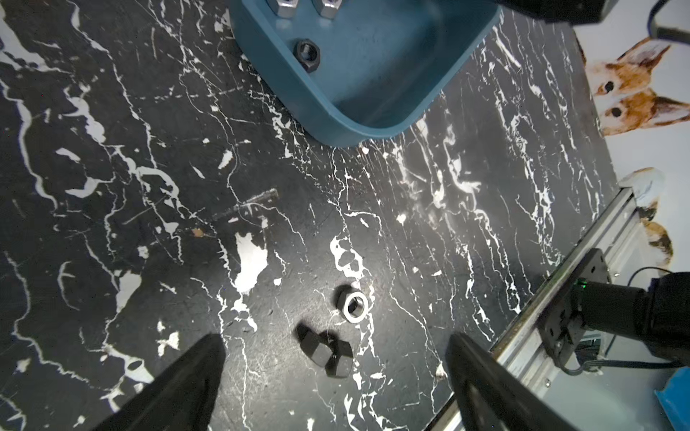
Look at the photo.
What's the approach-axis offset to the black nut at column 307, row 52 from the fingertips? -> 178 mm
What's the approach-axis offset to the dark nut at column 339, row 369 from the fingertips? -> 48 mm
What two moves in the plane normal to the approach direction would put the TCP in line with the dark nut at column 339, row 369? -> 1 mm right, 92 mm down
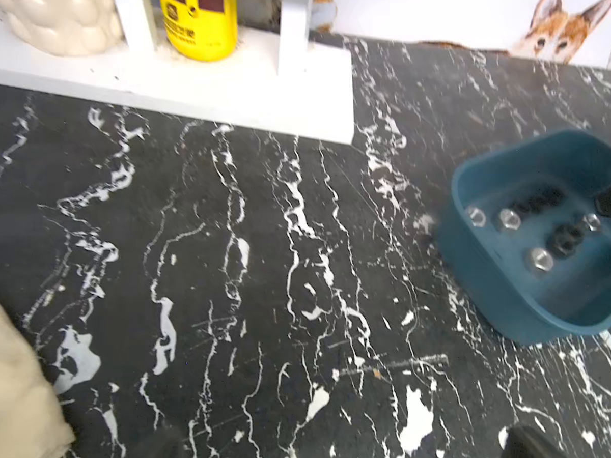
What's the approach-axis offset to the silver nut at column 511, row 219 from the fingertips? -> 274 mm
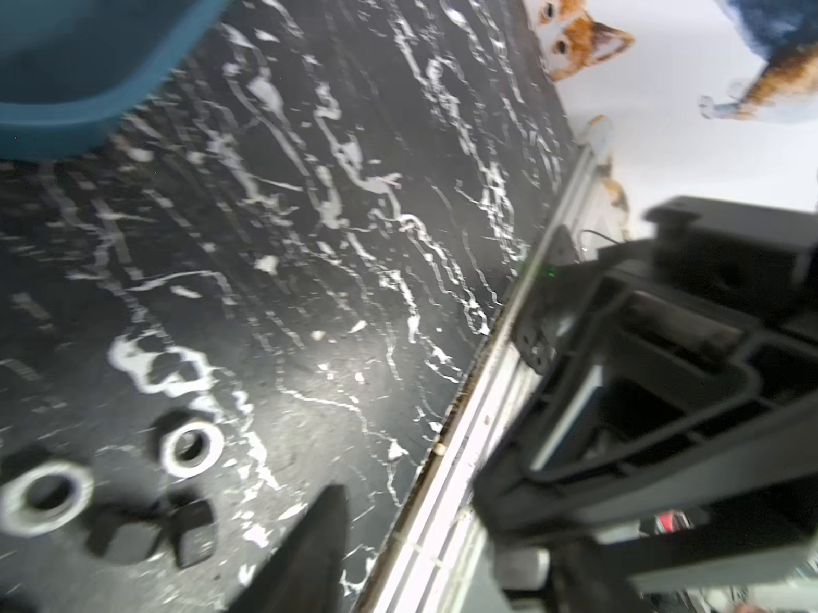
What's the approach-axis offset to the dull grey metal hex nut at column 35, row 524 from the fingertips? -> 22 mm
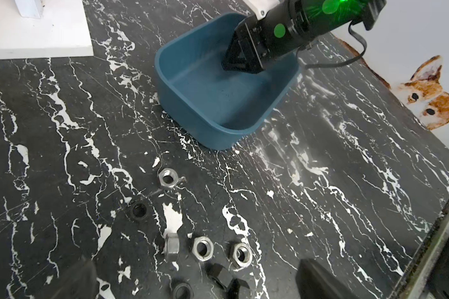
What's the approach-axis offset to the black nut at column 239, row 295 from the fingertips? -> 67 mm
